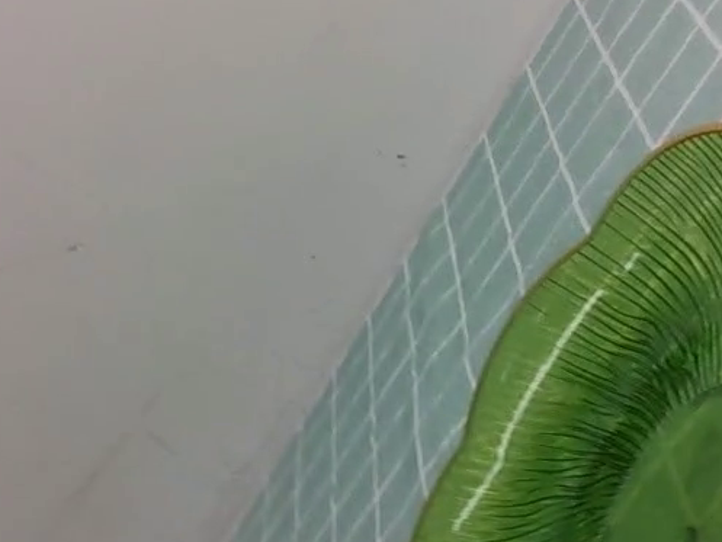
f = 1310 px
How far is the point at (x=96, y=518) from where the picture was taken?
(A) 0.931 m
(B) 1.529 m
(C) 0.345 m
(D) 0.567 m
A

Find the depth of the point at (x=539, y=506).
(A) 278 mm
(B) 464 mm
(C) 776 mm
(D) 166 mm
B

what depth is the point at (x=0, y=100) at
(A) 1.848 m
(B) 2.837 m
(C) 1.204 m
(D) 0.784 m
D

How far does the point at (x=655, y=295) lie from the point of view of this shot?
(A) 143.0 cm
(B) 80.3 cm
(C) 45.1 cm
C

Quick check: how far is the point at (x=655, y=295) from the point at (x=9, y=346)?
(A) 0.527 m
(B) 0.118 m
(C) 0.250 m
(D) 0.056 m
A

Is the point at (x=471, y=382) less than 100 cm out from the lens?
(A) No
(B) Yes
B

